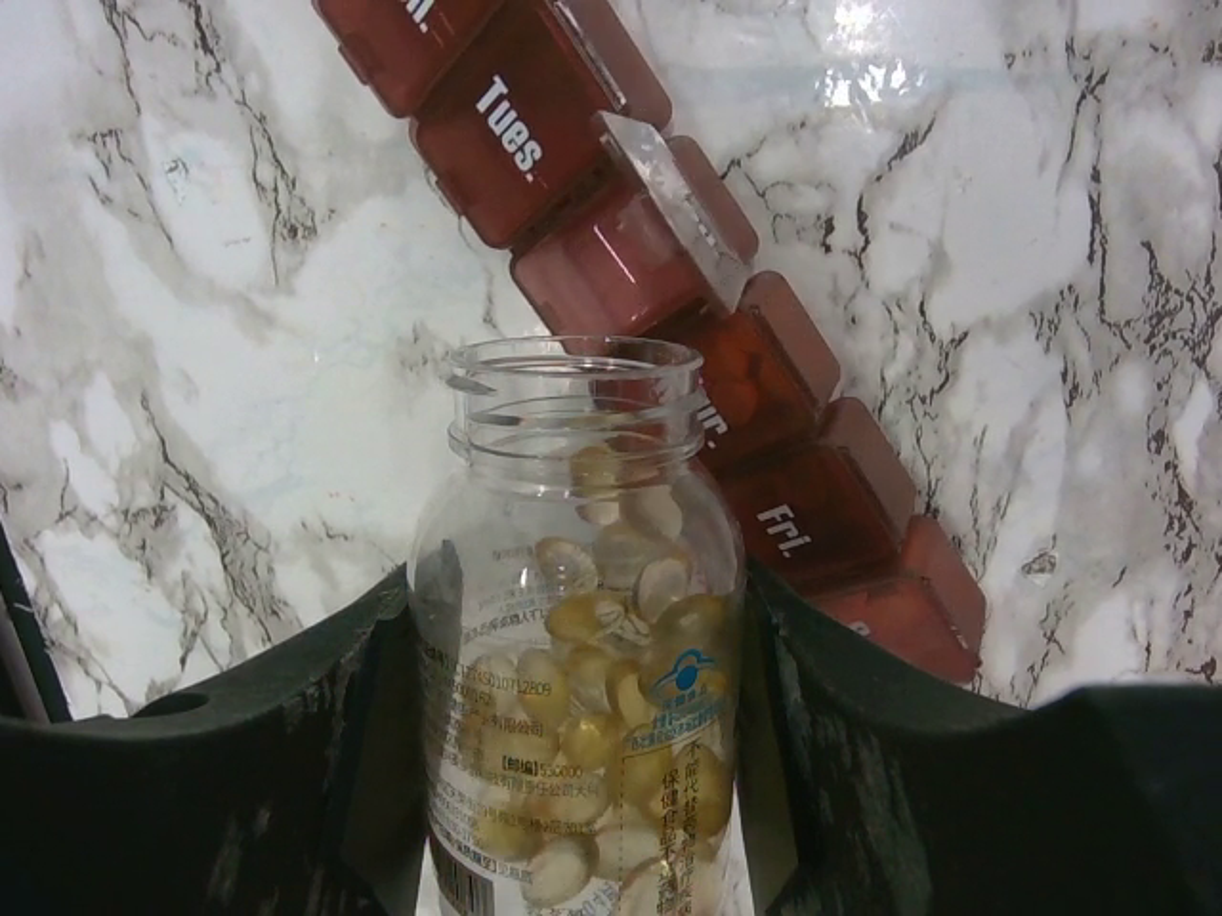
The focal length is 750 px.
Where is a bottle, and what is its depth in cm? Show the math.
Pixel: (579, 563)
Edges: (419, 626), (741, 626)
Size in the image = 741 − 419 = 322 px
True size ≈ 4.5 cm
Distance from the camera = focal length × true size ÷ size in the image = 750 × 4.5 ÷ 322 = 10.5 cm
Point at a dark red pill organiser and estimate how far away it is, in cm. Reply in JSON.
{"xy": [537, 105], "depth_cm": 12.5}
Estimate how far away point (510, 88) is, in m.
0.125
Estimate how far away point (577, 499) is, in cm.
9.9
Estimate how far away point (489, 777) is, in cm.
9.7
